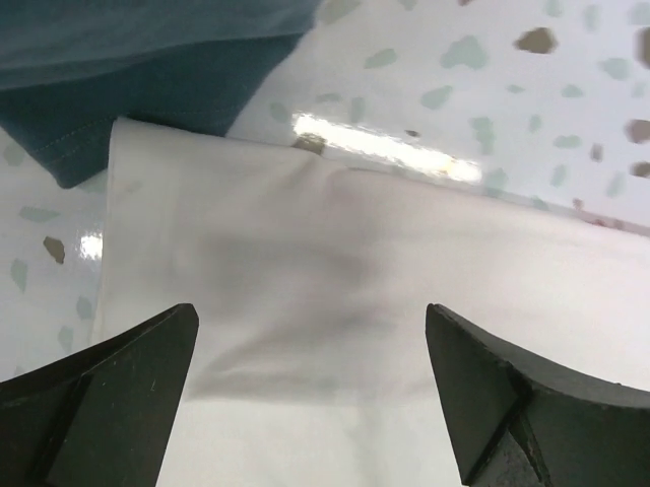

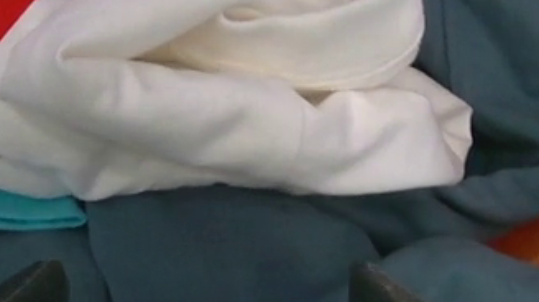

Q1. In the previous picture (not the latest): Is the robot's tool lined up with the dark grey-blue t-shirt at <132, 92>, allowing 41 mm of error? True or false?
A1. False

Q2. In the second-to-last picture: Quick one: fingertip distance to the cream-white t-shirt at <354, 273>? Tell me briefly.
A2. Distance is 51 mm.

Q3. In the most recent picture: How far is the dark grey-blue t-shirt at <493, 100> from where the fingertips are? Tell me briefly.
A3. Estimated at 169 mm.

